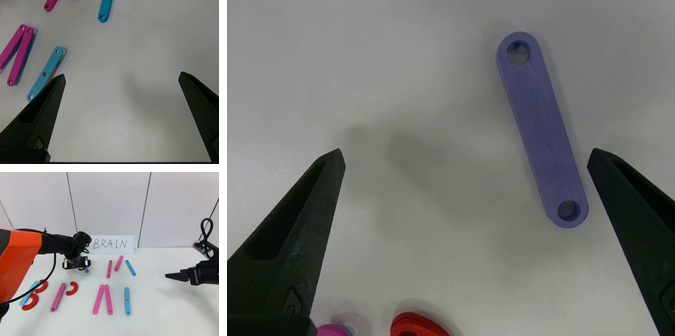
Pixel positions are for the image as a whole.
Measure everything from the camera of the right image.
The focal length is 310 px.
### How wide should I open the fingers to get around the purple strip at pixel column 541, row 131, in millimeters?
19 mm

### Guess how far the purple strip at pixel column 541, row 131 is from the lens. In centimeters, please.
13.3 cm

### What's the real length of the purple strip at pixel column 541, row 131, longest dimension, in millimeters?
87 mm

